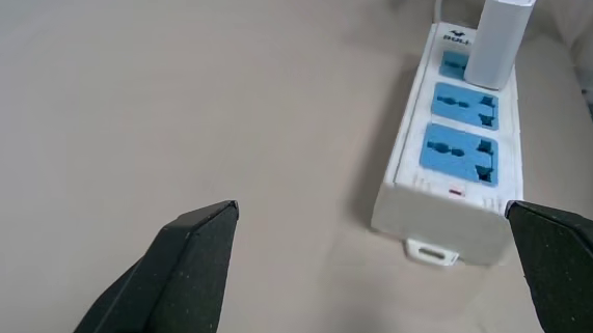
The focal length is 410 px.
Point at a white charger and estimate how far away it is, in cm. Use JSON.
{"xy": [511, 0], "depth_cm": 19.6}
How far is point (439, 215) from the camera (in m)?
0.168
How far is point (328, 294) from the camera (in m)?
0.161
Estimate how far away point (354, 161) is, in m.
0.215
